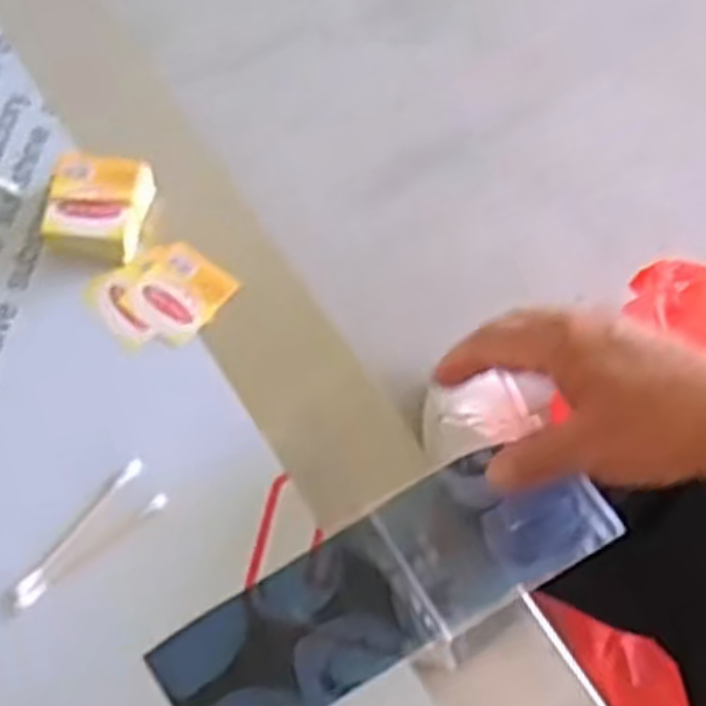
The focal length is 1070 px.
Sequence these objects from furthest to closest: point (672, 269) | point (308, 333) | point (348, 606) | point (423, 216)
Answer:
point (423, 216)
point (672, 269)
point (308, 333)
point (348, 606)

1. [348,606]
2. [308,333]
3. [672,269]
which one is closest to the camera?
[348,606]

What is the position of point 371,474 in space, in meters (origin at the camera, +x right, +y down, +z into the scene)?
(0.008, 0.055, 0.477)

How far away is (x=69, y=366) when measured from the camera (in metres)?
0.49

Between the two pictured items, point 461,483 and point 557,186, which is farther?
point 557,186

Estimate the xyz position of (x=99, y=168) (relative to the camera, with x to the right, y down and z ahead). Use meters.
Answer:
(-0.119, -0.087, 0.518)

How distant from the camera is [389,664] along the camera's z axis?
432 millimetres

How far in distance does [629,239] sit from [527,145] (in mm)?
178

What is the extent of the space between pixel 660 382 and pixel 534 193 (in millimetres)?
767

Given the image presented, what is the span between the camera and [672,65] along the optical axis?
1.16 m

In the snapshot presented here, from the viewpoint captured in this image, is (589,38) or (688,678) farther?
(589,38)

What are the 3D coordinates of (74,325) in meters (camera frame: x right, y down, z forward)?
(-0.129, -0.013, 0.503)

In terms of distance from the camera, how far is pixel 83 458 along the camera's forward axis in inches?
18.98

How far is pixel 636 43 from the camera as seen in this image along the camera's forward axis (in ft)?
3.84

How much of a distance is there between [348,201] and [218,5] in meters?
0.26

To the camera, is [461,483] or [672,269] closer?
[461,483]

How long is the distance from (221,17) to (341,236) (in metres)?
0.27

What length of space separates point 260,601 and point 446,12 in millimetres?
903

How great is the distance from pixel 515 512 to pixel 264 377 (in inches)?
5.07

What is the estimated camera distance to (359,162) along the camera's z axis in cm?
111.2

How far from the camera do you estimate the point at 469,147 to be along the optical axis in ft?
3.73

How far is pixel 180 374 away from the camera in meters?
0.49

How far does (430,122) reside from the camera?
1147 millimetres
